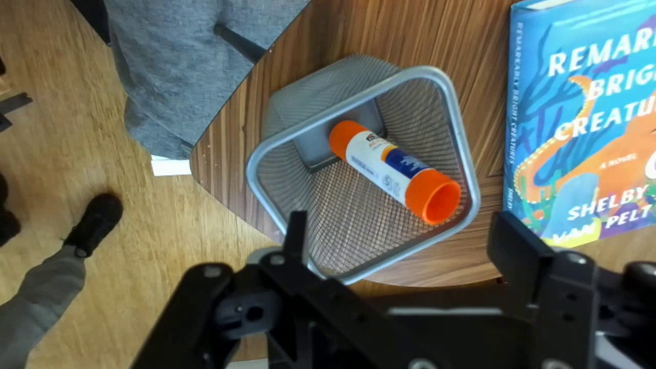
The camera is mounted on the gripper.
Find the true width of the glue stick.
A. 48 millimeters
B. 26 millimeters
B.
